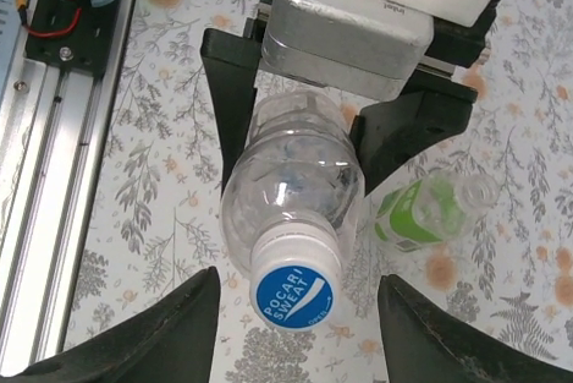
Reading the scene left to right like a line of text, which comes first, the green-tinted bottle at (424, 209) or the aluminium rail at (21, 114)?
The aluminium rail
If the image were wrongly displayed as its mirror image, which way would one look from the green-tinted bottle at (424, 209) to find the aluminium rail at (21, 114), left or right?
Right
